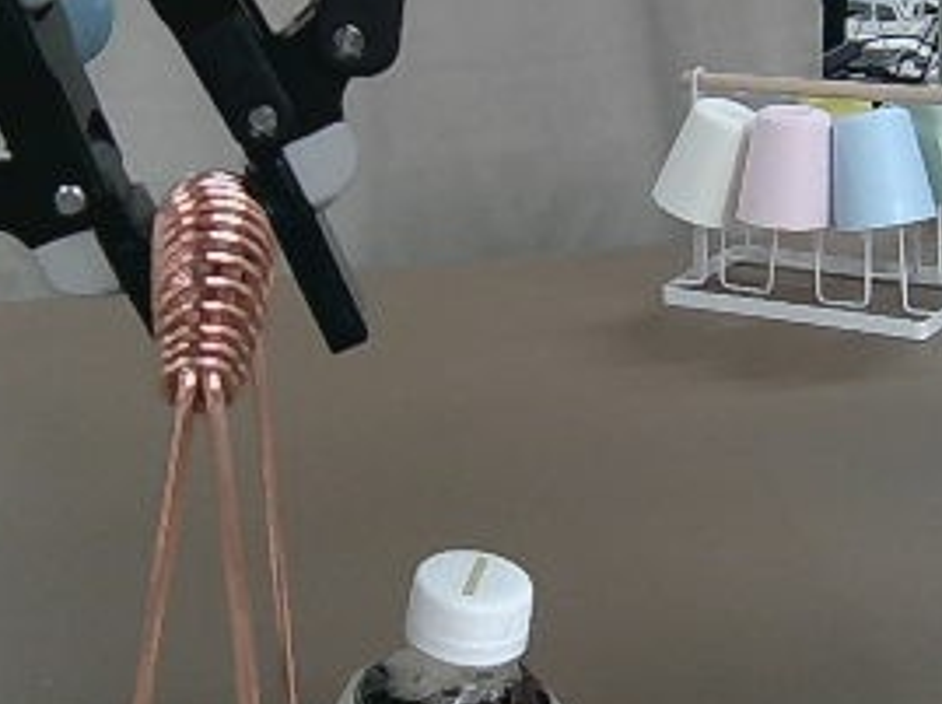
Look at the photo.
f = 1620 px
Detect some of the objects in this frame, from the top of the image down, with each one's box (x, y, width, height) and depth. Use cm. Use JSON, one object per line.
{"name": "pastel cup", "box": [651, 95, 102, 133], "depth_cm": 124.2}
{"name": "pastel cup", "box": [735, 102, 98, 129], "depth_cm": 119.4}
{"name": "pastel cup", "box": [833, 109, 105, 122], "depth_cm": 117.1}

